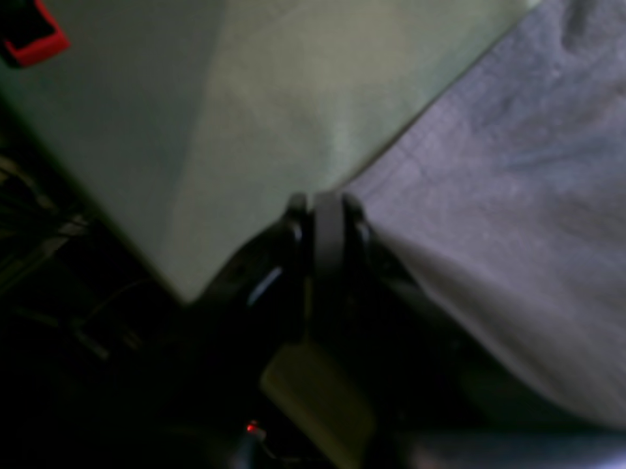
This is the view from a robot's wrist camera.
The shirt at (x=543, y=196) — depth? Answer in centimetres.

Relative to the camera, the shirt at (x=543, y=196) sits at a depth of 22.0 centimetres.

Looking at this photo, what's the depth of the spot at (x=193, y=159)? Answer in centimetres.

From the viewpoint of this photo, the spot at (x=193, y=159) is 19.5 centimetres away.

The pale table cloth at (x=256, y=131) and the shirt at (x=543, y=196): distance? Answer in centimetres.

The actual distance between the pale table cloth at (x=256, y=131) and the shirt at (x=543, y=196) is close to 18.1 centimetres.

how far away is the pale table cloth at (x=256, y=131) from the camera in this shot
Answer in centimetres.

Along the camera's viewing axis, the pale table cloth at (x=256, y=131) is 20.5 centimetres out.

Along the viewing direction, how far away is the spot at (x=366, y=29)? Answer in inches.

Seen from the camera, the spot at (x=366, y=29) lies at a depth of 9.2 inches.

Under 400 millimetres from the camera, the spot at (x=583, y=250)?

Yes

